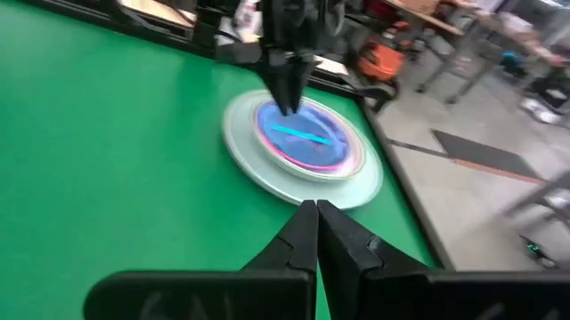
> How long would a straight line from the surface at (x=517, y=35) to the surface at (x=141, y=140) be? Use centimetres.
373.1 cm or so.
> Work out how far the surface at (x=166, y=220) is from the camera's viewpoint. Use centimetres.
It's about 30.9 cm away.
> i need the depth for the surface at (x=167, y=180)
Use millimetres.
Its depth is about 342 mm.
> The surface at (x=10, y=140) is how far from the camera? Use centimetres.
Close to 30.0 cm.
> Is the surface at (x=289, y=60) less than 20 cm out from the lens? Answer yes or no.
No
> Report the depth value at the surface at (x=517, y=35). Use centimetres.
The depth is 285.4 cm.
